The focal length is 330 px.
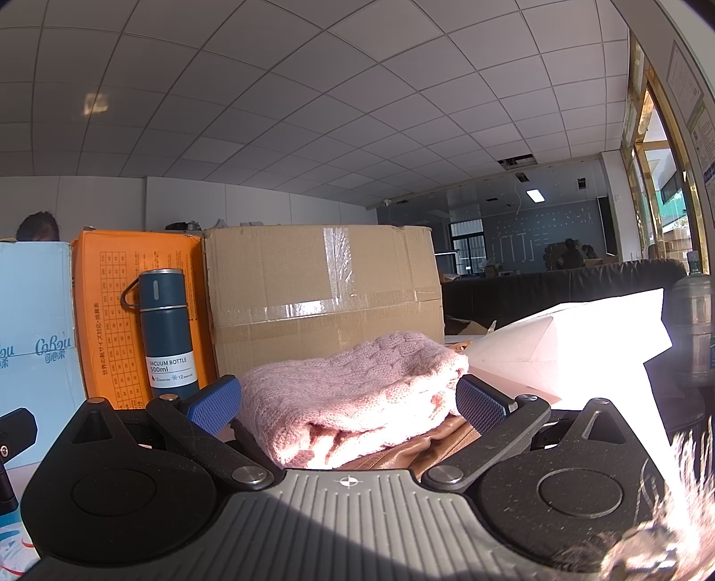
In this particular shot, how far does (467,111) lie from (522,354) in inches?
133.20

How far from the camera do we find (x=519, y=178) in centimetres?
484.2

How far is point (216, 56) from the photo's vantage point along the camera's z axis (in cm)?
179.2

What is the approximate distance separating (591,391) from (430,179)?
5.324m

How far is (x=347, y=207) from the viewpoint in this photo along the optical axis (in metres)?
5.999

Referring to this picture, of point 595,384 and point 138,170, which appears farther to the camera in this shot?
point 138,170

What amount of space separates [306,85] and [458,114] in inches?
64.69

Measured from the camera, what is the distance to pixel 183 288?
0.391 m

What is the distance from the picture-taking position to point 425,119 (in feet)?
10.194

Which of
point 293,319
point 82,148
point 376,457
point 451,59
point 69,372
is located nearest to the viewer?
point 376,457

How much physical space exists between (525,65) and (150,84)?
3.053 metres

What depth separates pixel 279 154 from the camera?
3714 mm

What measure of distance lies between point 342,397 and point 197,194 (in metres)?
4.505

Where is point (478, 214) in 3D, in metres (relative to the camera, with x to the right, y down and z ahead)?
(2.603, -1.639, 6.085)

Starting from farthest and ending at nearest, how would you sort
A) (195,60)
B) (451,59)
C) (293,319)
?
(451,59)
(195,60)
(293,319)

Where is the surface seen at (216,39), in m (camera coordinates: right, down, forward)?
(-0.874, -1.735, 1.612)

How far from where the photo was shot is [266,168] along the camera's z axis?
13.423ft

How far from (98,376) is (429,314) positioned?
21.76 inches

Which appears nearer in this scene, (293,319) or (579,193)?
(293,319)

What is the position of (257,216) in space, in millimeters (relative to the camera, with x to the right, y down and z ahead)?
(-1309, -1189, 4696)

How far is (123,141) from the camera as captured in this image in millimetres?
2564

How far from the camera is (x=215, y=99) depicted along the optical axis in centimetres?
235.3

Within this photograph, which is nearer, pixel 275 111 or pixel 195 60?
pixel 195 60
